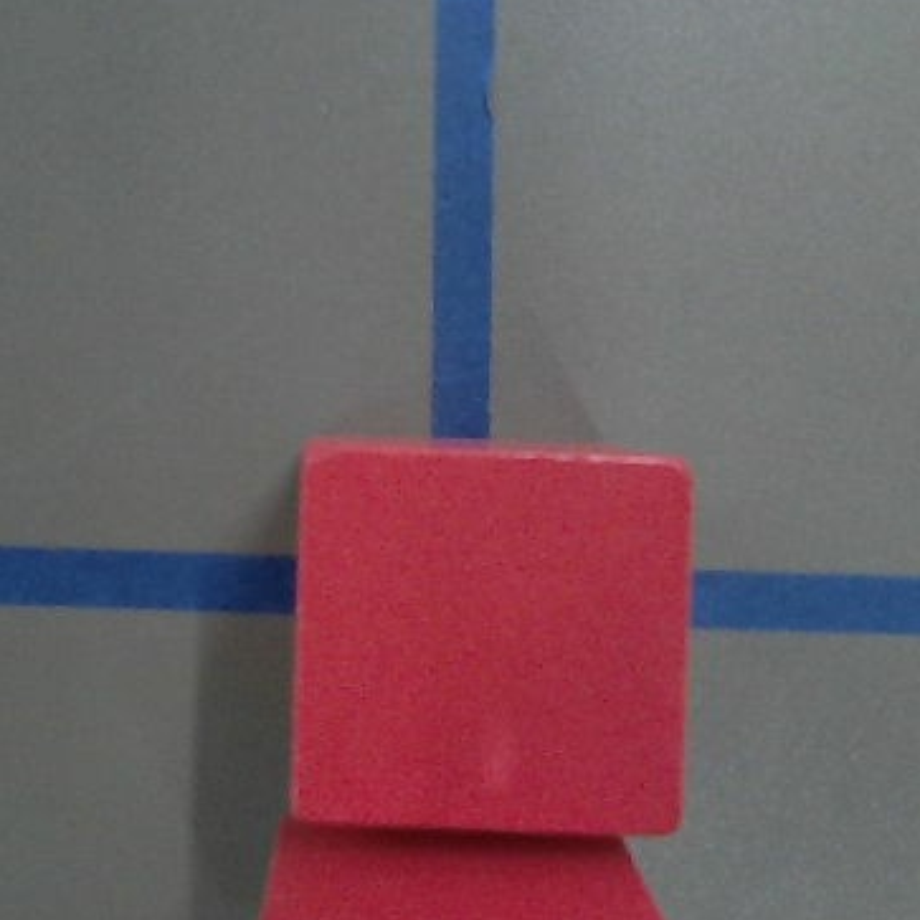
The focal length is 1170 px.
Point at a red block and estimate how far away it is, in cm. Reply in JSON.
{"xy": [492, 589], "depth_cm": 15.1}
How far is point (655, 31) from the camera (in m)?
0.20
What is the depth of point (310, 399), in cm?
20.0
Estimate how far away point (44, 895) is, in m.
0.20
